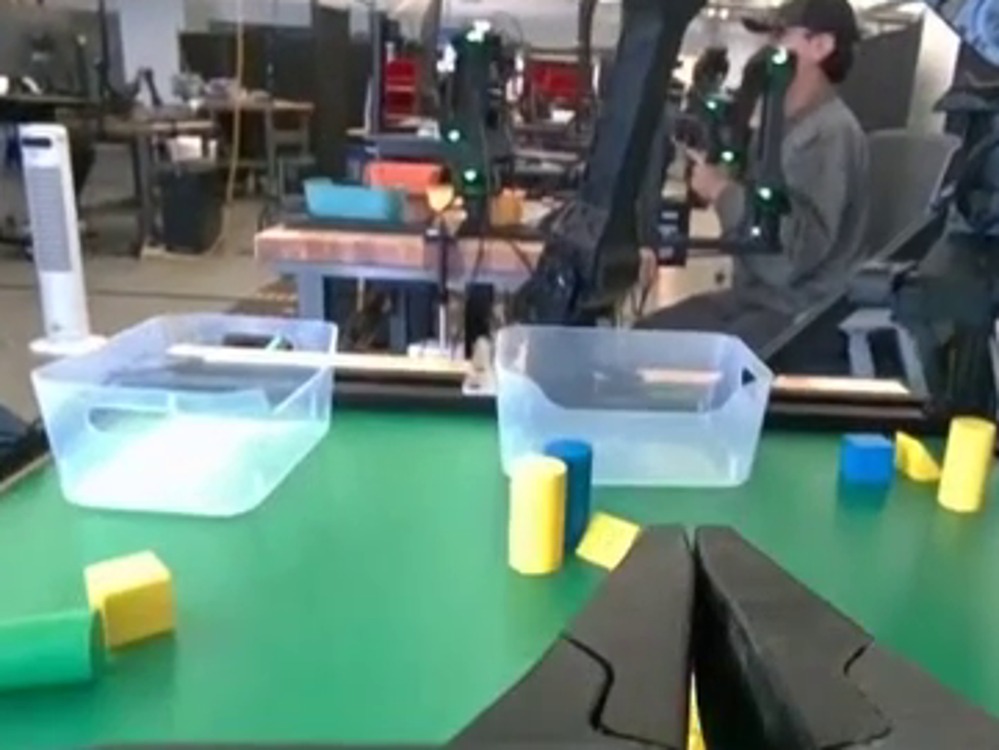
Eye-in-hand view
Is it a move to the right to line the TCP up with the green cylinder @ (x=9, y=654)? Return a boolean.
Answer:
false
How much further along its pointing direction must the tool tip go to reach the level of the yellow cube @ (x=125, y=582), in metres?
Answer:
about 0.275 m
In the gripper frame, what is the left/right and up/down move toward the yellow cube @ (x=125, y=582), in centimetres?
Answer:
left by 24.4 cm, down by 16.4 cm
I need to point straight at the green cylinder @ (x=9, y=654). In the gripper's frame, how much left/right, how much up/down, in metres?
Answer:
left by 0.270 m, down by 0.170 m
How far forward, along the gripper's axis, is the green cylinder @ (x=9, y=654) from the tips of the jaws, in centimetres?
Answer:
about 22.4 cm
